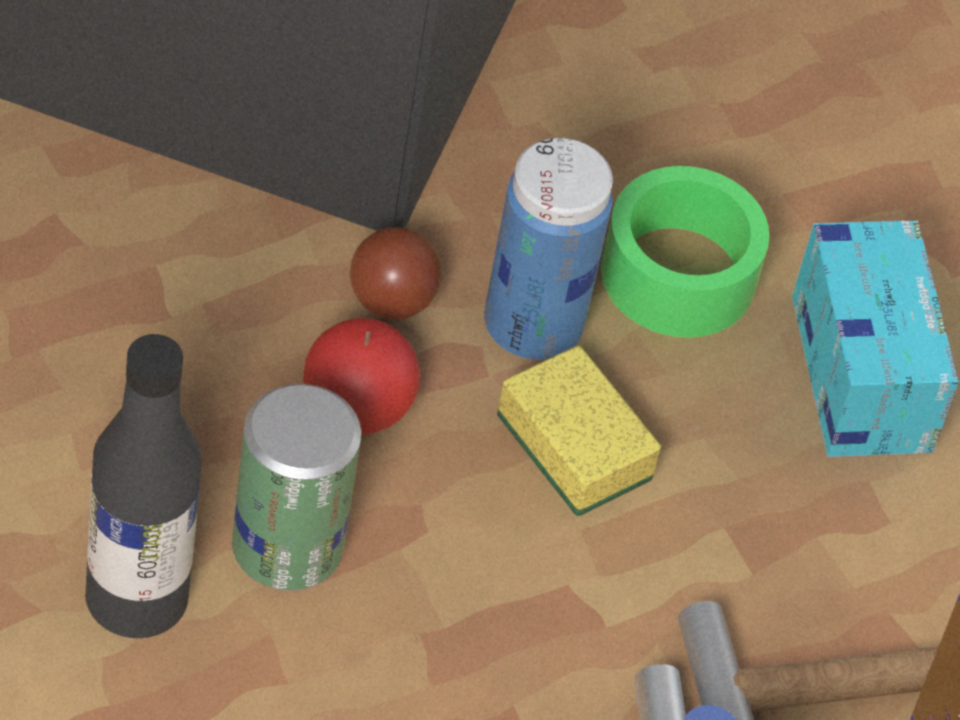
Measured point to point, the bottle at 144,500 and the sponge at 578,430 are 0.31 meters apart.
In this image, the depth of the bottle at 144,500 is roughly 2.04 meters.
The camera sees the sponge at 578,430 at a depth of 2.23 meters.
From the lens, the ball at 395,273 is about 2.27 meters away.
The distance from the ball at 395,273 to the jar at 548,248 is 0.11 meters.
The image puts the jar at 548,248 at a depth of 2.21 meters.
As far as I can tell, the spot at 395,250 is 2.27 meters from the camera.
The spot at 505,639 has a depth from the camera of 2.18 meters.
